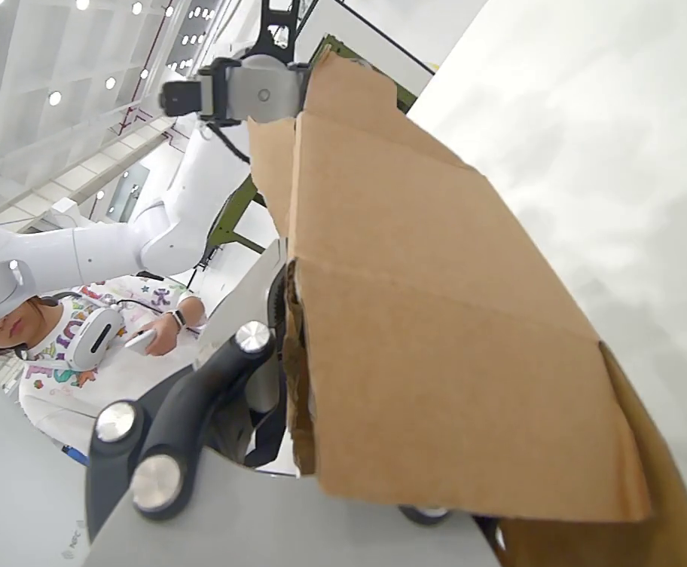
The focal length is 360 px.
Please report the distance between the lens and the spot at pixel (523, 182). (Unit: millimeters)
315 mm.
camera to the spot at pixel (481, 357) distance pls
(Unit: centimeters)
7.6 cm.
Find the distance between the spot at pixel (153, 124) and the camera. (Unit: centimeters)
567.4 cm.
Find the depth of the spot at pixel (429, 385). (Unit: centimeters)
7.0 cm.
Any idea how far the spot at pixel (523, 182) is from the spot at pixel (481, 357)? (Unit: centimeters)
29.1 cm.
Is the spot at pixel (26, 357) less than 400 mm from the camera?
No.
